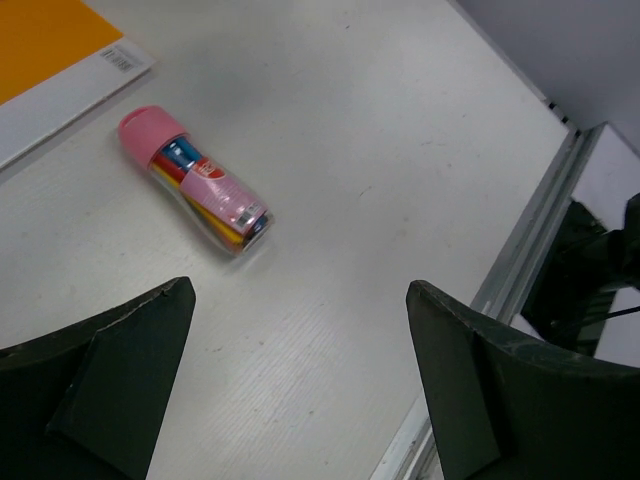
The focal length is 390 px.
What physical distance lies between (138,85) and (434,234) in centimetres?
30.6

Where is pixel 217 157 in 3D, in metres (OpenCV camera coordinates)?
(-0.081, -0.073, 0.334)

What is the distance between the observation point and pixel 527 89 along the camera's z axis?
55.0 centimetres

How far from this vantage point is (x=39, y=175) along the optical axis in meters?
0.28

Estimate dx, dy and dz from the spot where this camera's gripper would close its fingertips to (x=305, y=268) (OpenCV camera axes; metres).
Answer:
(-0.001, 0.004, 0.185)

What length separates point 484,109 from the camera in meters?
0.50

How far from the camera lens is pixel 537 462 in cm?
6.7

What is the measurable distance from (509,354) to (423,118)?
1.365 ft

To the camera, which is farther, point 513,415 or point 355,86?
point 355,86

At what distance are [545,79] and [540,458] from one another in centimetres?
67.9

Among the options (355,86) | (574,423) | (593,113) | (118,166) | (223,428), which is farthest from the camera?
(593,113)

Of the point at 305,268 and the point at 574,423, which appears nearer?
the point at 574,423

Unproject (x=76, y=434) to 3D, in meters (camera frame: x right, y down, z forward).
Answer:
(-0.048, 0.039, 0.079)

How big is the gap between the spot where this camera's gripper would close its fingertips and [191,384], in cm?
16.8

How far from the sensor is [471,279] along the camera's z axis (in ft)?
1.32

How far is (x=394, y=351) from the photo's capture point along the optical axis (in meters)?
0.34

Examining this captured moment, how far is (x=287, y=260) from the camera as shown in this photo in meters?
0.33

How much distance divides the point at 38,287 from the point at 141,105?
6.37 inches

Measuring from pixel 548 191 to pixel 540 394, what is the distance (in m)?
0.52

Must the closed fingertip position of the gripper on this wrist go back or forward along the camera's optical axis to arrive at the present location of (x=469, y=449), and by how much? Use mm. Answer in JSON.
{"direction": "back", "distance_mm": 59}

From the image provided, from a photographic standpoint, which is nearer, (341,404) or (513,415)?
(513,415)

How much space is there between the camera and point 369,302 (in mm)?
348

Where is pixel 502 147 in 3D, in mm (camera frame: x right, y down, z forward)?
(237, -120, 487)

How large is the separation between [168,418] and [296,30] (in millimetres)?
384

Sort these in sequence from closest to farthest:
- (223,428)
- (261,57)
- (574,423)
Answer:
1. (574,423)
2. (223,428)
3. (261,57)

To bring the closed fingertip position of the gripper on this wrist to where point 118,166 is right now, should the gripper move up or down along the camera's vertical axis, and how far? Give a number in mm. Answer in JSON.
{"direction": "up", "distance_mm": 76}

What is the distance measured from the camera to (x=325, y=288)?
336 mm
